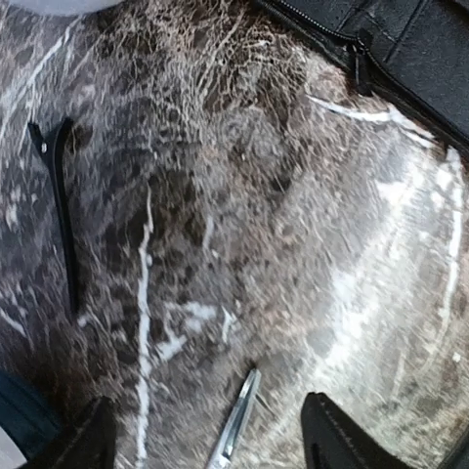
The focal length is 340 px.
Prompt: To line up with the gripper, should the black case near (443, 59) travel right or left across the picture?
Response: Left

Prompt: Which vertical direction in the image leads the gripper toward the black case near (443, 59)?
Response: Up

